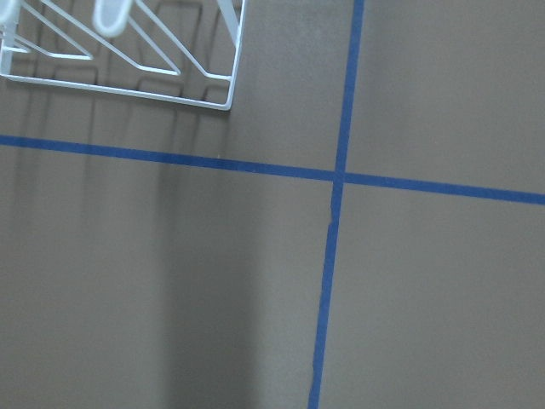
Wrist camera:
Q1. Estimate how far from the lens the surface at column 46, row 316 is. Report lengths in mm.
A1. Seen from the camera, the surface at column 46, row 316 lies at a depth of 386mm.

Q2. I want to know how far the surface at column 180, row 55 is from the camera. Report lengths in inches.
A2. The surface at column 180, row 55 has a depth from the camera of 15.0in.

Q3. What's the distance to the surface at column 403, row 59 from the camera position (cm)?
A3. In this image, the depth of the surface at column 403, row 59 is roughly 37.2cm.

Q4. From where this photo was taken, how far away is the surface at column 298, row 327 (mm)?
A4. The surface at column 298, row 327 appears at a camera distance of 374mm.

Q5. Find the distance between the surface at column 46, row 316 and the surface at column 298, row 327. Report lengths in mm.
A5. The estimated distance from the surface at column 298, row 327 to the surface at column 46, row 316 is 247mm.

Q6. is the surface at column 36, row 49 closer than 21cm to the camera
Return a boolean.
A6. False

